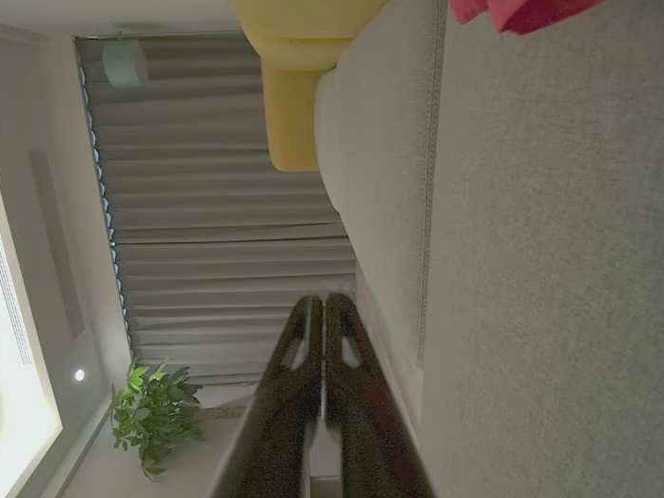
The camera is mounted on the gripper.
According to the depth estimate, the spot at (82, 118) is 11.4 ft from the camera.
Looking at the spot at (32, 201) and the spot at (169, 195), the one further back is the spot at (169, 195).
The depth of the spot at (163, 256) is 12.8 ft.
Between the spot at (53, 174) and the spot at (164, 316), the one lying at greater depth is the spot at (164, 316).
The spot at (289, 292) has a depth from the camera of 13.2 ft.
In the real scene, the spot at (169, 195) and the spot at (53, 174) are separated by 2.8 ft, point to point.
